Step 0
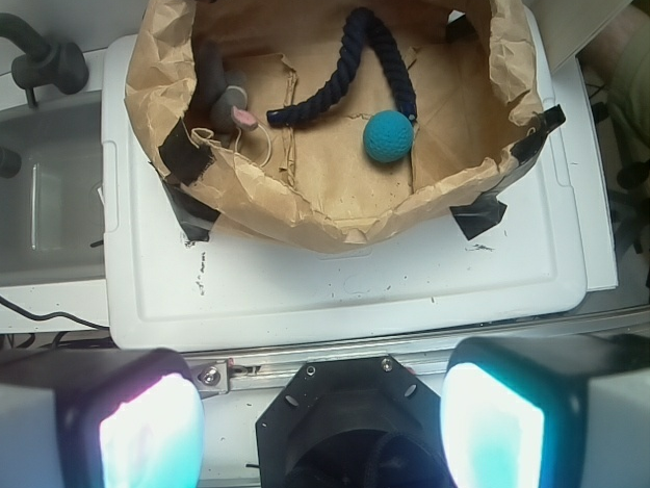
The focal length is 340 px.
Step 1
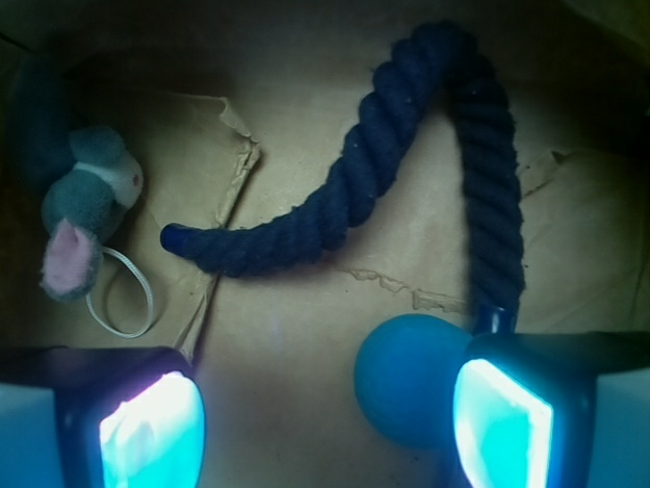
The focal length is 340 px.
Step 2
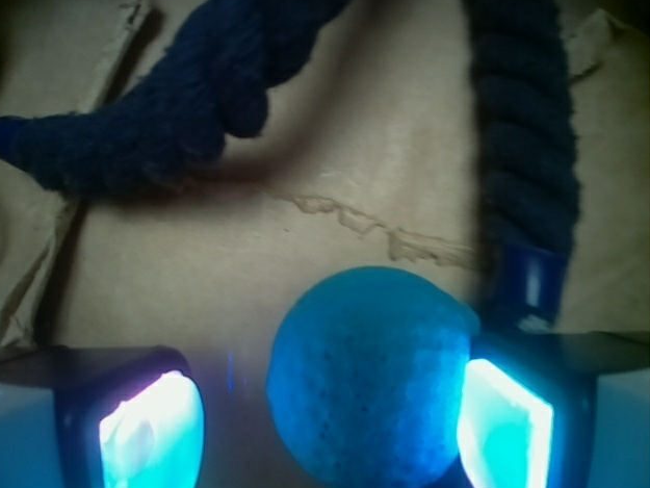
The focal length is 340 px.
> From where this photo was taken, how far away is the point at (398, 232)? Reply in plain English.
I'd say 8.0 cm.
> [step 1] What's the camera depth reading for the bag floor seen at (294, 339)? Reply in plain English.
It's about 13.0 cm away.
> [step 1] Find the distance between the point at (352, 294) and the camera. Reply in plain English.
The depth is 13.0 cm.
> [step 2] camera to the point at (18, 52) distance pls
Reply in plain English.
8.1 cm or so.
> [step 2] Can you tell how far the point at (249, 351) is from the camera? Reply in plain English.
It's roughly 7.9 cm from the lens.
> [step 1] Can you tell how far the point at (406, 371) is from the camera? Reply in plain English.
The depth is 9.7 cm.
